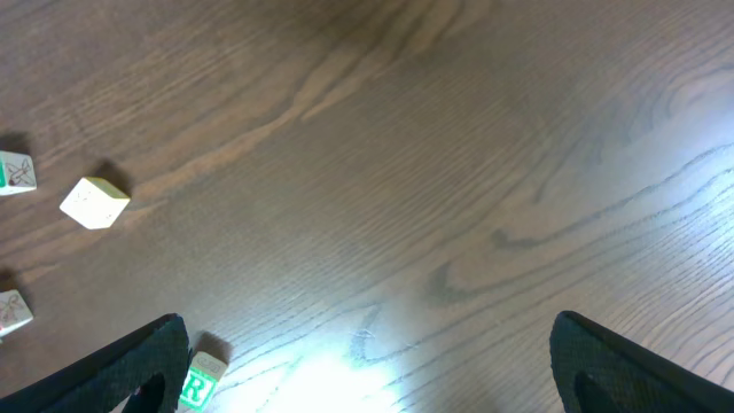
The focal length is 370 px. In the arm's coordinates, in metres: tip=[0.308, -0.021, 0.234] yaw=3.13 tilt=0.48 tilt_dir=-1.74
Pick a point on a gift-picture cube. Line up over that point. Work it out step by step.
Gift-picture cube: pixel (18, 185)
Where the gripper would land: (343, 254)
Offset right in the image ≈ -0.263 m
Offset up in the image ≈ 0.057 m
Image right, in the arm's axes = (cos(yaw), sin(yaw)) = (cos(3.13), sin(3.13)) = (-1.000, 0.012)
Image up, in the arm's axes = (-sin(yaw), cos(yaw)) = (-0.012, -1.000)
Move = offset right × image right + offset up × image up = -0.263 × (-1.000, 0.012) + 0.057 × (-0.012, -1.000) = (0.262, -0.060) m
Target = tip + move = (0.308, -0.021) + (0.262, -0.060) = (0.570, -0.081) m
Distance to move = √(0.262² + (-0.060)²) = 0.269 m
Lined up already (within 0.02 m)? 0.269 ≥ 0.02, so no
